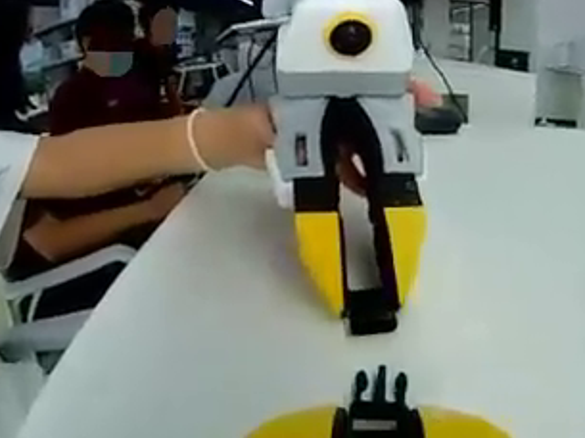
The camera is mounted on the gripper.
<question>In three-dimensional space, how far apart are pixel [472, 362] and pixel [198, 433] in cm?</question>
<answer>10.6 cm</answer>
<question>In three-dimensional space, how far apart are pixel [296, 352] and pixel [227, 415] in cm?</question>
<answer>4.1 cm</answer>
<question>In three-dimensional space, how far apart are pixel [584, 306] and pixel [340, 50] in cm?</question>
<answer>18.2 cm</answer>
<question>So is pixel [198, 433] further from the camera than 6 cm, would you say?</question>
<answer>yep</answer>
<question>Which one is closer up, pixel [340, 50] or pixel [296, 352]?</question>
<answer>pixel [296, 352]</answer>
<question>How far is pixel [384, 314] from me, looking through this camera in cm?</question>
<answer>16.4 cm</answer>
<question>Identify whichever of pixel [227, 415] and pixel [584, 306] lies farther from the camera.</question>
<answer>pixel [584, 306]</answer>
